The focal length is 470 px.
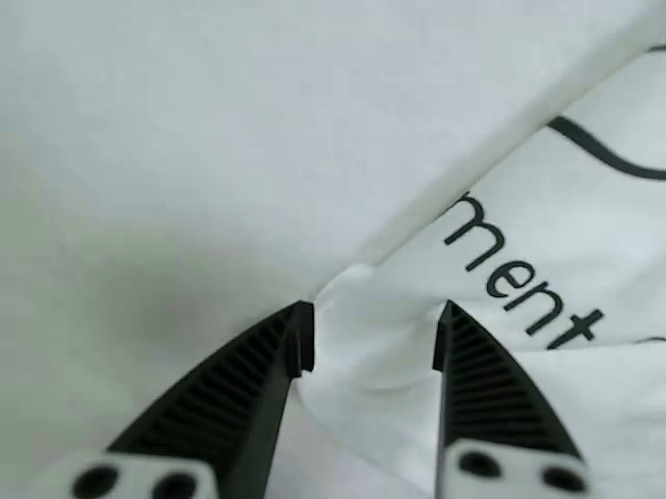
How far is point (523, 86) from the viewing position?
0.12 meters

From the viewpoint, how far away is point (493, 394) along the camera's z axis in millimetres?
93

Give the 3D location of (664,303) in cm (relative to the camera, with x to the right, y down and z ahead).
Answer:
(10.2, 1.6, 14.4)

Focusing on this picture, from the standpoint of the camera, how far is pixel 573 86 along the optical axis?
0.12 metres

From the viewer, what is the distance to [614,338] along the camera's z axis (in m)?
0.15

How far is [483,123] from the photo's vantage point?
0.12 meters

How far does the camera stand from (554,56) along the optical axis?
0.11 m

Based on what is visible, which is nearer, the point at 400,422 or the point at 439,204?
the point at 439,204

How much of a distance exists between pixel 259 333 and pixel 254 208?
35mm

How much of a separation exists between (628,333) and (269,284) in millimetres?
114

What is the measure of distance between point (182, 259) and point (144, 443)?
63mm

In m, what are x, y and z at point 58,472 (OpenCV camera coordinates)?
(-0.041, 0.033, 0.071)

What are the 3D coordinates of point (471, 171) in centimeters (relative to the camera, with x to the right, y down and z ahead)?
(3.7, -2.1, 12.6)

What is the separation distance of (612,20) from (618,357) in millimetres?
102

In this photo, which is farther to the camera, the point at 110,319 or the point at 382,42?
the point at 110,319

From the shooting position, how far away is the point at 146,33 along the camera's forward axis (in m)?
0.11

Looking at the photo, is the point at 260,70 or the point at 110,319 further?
the point at 110,319

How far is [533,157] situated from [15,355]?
16.8 cm

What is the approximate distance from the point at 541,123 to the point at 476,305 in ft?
0.18

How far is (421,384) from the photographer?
0.16m

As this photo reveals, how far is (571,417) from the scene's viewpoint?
0.540 feet
